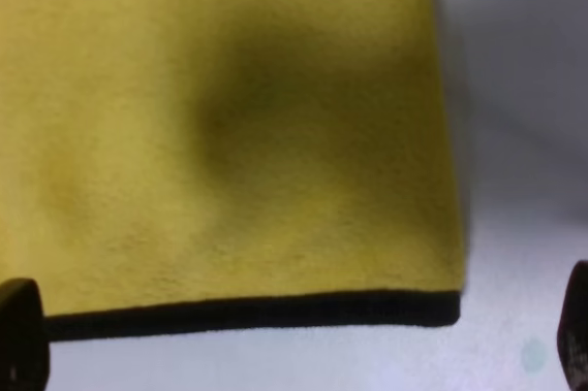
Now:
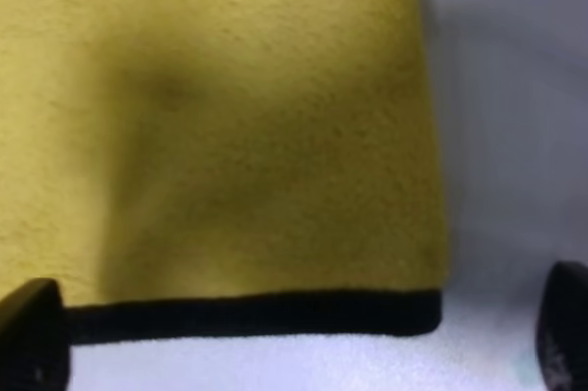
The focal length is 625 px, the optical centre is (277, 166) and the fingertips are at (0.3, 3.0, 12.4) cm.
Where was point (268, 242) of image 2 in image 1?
[317, 246]
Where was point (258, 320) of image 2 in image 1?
[316, 314]
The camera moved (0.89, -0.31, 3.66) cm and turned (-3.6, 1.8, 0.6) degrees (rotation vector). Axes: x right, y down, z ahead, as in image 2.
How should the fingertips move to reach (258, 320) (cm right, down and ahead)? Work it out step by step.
In image 1: (316, 314)
Lens distortion: small
Without the rotation = (316, 314) rotated by (3.6, -1.8, -0.6) degrees = (297, 273)
Parallax in y = 273 - 320 = -47 px
Pixels from centre = 273 - 166 = 107 px
Depth = (focal length · move down - pixels from centre · move ahead) / parallax = (625 · (-0.31) - 107 · 3.66) / (-47) = (-193.75 - 391.62) / (-47) = -585.37 / (-47) = 12.5 cm
Right of the camera = (x - centre x) · depth / focal length = (258 - 277) · 12.5 / 625 = -0.4 cm
Down from the camera = (y - centre y) · depth / focal length = (320 - 166) · 12.5 / 625 = 3.1 cm
Offset = (right, down, depth) - fingertips = (-0.4, 3.1, 12.5) - (0.3, 3.0, 12.4) = (-0.7, 0.1, 0.1) cm
Would closing now pinch that exact spot? yes
